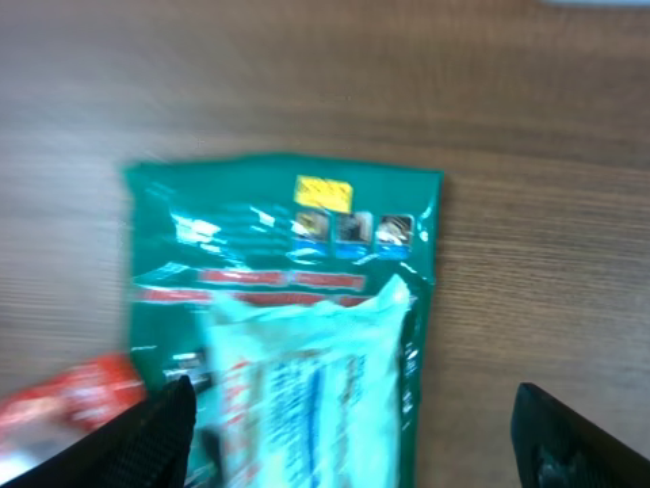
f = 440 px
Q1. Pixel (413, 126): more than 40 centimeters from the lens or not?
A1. no

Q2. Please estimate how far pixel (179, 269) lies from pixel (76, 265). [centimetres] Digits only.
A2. 5

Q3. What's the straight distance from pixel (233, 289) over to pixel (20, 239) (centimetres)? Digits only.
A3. 11

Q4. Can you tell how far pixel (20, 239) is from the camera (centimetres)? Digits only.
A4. 21

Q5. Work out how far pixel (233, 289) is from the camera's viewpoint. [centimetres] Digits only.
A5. 18

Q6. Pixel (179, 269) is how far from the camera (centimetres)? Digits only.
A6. 19

